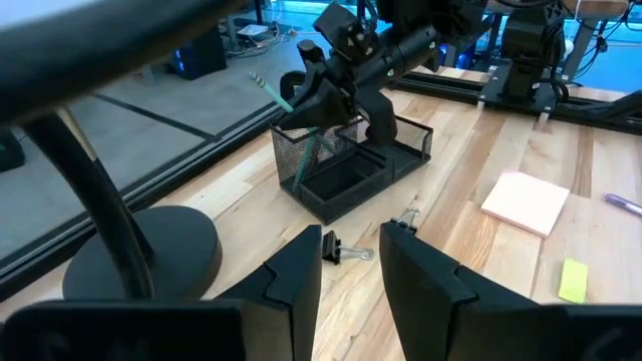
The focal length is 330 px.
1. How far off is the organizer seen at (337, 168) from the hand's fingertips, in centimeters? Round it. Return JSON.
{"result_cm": 33}
